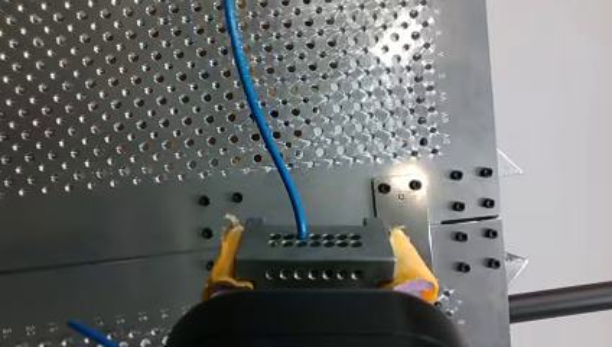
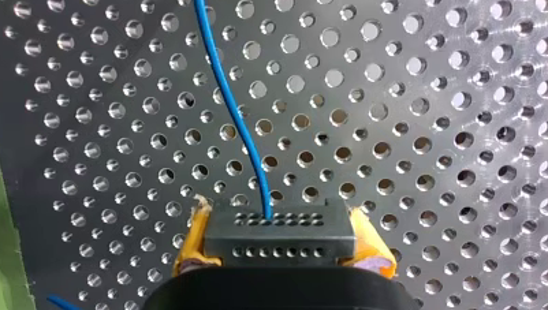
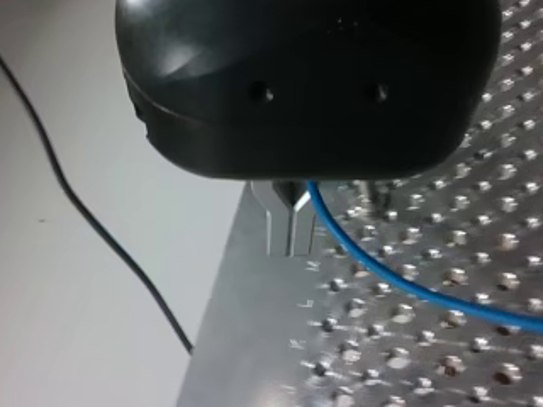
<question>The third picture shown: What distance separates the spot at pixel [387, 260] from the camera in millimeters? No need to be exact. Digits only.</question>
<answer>242</answer>
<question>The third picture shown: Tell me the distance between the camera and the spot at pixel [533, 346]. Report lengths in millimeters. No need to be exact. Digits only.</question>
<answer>204</answer>
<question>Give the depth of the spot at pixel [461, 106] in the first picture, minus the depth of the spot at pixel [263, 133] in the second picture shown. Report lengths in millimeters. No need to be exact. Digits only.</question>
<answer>195</answer>
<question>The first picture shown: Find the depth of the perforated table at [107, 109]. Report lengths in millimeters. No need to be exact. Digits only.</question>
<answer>392</answer>
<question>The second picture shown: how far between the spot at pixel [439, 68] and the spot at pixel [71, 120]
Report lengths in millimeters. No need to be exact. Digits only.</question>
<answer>199</answer>
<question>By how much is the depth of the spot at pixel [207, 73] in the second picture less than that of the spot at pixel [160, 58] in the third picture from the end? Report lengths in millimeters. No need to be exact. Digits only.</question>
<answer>175</answer>
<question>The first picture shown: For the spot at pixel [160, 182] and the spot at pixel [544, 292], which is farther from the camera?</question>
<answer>spot at pixel [544, 292]</answer>
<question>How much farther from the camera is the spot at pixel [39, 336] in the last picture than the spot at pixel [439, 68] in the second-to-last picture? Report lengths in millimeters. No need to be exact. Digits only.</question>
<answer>831</answer>
